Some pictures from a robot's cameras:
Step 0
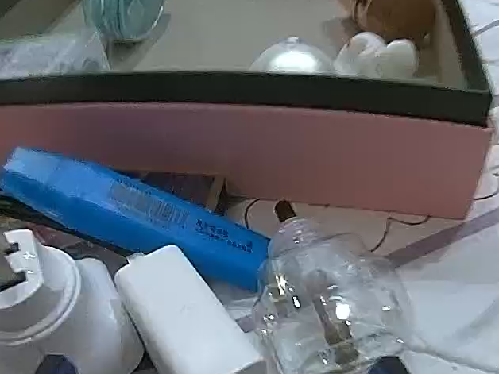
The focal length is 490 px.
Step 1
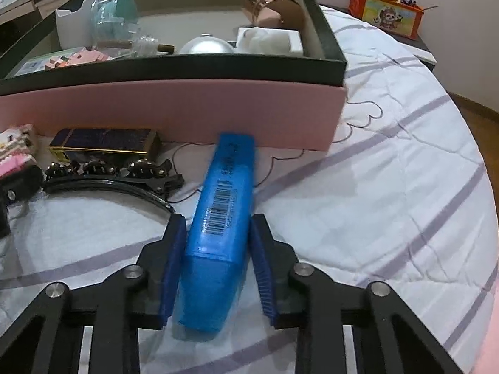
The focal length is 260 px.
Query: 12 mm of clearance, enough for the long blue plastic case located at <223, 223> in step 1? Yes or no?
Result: No.
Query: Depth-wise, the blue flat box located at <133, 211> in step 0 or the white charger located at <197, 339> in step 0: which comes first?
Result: The white charger.
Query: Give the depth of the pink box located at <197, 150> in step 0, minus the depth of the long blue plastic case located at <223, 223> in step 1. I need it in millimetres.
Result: 84 mm.
